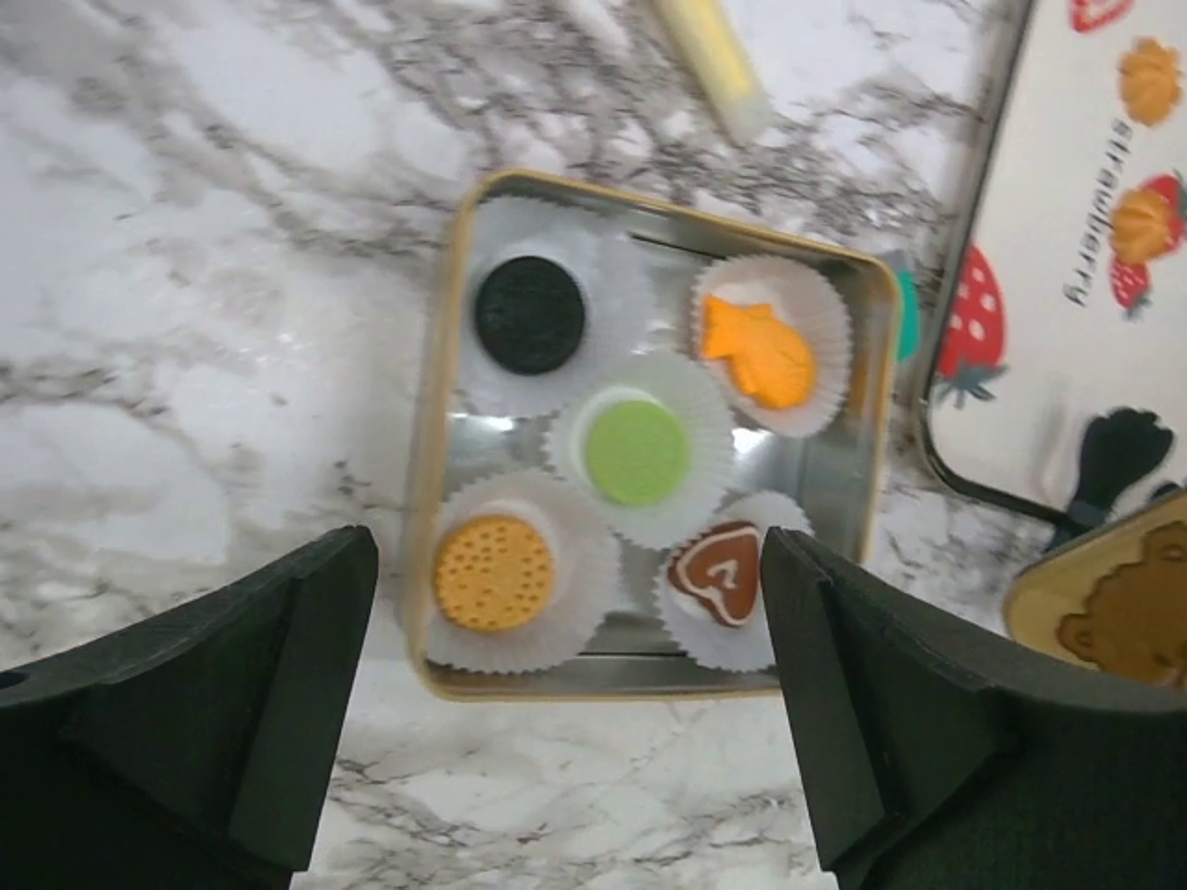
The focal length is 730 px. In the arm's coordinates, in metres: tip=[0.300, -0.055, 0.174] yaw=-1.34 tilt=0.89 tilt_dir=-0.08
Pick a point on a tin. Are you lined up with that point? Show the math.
Tin: at (431, 464)
Where the gripper would land if it went straight down: (445, 484)
Error right in the image ≈ -0.013 m
Error up in the image ≈ 0.011 m
Image right, in the arm's axes = (cos(yaw), sin(yaw)) = (cos(-1.34), sin(-1.34)) = (0.229, -0.973)
Image up, in the arm's axes = (-sin(yaw), cos(yaw)) = (0.973, 0.229)
Move = error right × image right + error up × image up = -0.013 × (0.229, -0.973) + 0.011 × (0.973, 0.229) = (0.008, 0.015) m
New position = tip + move = (0.300, -0.055) + (0.008, 0.015) = (0.308, -0.040) m
Length of the move = √(0.008² + 0.015²) = 0.017 m
Lined up (within 0.02 m)? 0.017 < 0.02, so yes
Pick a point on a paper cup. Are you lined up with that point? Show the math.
Paper cup: at (592, 399)
Where the gripper would land if it went straight down: (445, 484)
Error right in the image ≈ 0.061 m
Error up in the image ≈ 0.035 m
Image right, in the arm's axes = (cos(yaw), sin(yaw)) = (cos(-1.34), sin(-1.34)) = (0.229, -0.973)
Image up, in the arm's axes = (-sin(yaw), cos(yaw)) = (0.973, 0.229)
Move = error right × image right + error up × image up = 0.061 × (0.229, -0.973) + 0.035 × (0.973, 0.229) = (0.048, -0.051) m
New position = tip + move = (0.300, -0.055) + (0.048, -0.051) = (0.348, -0.106) m
Length of the move = √(0.048² + (-0.051)²) = 0.070 m
Lined up (within 0.02 m)? 0.070 ≥ 0.02, so no
